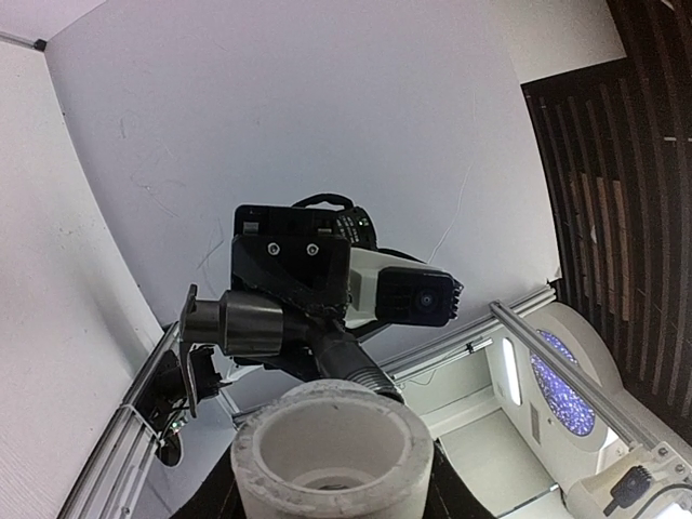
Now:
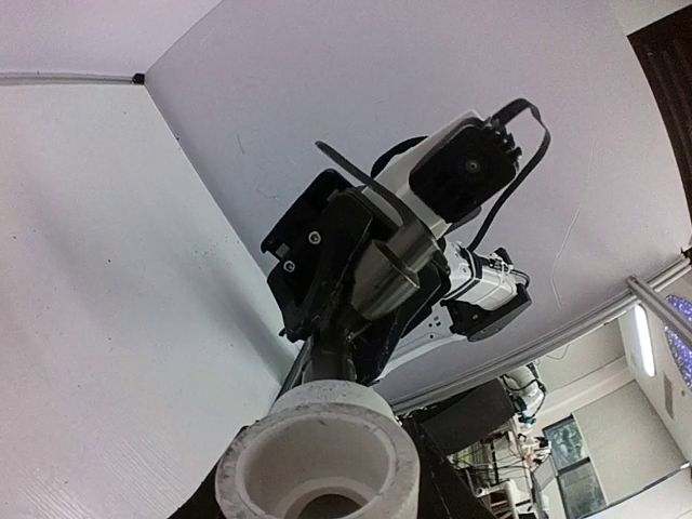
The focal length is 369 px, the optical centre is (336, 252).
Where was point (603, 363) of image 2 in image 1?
[469, 392]
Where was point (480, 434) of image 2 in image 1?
hidden
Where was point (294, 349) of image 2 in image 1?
[151, 346]
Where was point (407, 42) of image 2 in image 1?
[302, 52]
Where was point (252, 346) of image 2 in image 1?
[106, 335]
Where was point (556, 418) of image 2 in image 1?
hidden
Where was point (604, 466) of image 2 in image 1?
[473, 488]
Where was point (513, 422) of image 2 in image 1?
hidden
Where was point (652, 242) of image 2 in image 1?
[518, 270]
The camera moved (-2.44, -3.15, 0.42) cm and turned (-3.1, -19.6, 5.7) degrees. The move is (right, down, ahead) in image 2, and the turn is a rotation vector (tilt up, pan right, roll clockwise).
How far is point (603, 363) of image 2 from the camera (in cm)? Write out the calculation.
Same point in image 1: (469, 392)
Lens distortion: too large to triangulate
Depth by eye ≈ 467.6 cm
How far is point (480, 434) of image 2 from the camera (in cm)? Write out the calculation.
Same point in image 1: hidden, so can't triangulate
Depth by eye ≈ 154.6 cm
